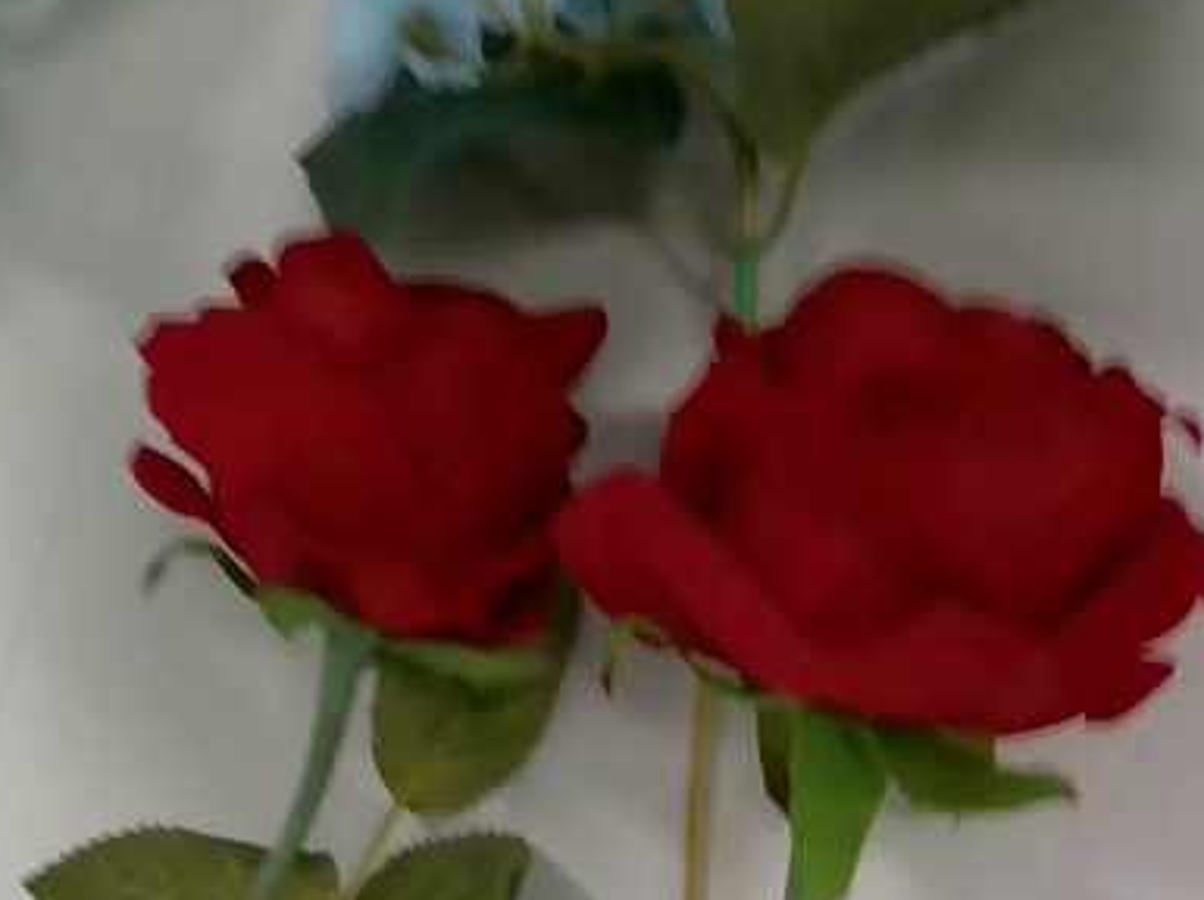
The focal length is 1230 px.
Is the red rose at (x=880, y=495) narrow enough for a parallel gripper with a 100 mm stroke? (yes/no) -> Yes
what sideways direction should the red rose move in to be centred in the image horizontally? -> left
